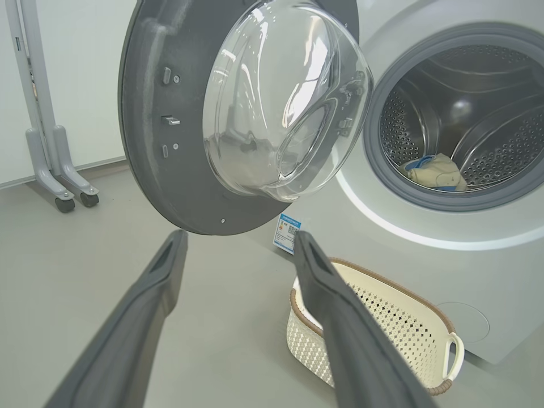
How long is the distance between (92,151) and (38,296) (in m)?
0.637

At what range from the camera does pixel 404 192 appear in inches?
24.56

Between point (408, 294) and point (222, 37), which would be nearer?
point (222, 37)

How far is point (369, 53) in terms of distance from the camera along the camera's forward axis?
54.6 cm

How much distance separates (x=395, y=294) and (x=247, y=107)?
1.727 ft

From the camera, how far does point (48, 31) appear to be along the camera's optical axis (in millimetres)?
750

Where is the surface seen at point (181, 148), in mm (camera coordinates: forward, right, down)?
(318, -107, -66)

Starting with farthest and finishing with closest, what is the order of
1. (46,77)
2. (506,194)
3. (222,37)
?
(46,77) → (506,194) → (222,37)

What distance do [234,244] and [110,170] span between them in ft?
2.274

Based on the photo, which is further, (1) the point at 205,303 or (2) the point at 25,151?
(2) the point at 25,151

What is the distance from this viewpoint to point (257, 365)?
0.556 meters

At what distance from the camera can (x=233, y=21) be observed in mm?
295

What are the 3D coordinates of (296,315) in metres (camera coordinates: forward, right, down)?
(0.509, 0.043, 0.200)

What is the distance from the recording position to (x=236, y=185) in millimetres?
396

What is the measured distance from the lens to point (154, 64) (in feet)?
0.837

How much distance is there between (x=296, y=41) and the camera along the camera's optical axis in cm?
31.6

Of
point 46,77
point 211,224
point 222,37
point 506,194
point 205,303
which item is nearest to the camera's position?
point 222,37

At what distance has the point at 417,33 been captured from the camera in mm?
499

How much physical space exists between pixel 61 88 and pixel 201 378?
0.984 metres

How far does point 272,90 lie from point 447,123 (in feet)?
2.178

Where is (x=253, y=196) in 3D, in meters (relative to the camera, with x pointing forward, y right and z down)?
(0.471, -0.031, -0.011)

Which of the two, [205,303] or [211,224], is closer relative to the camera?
[211,224]

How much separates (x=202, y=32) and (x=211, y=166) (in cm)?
15.8
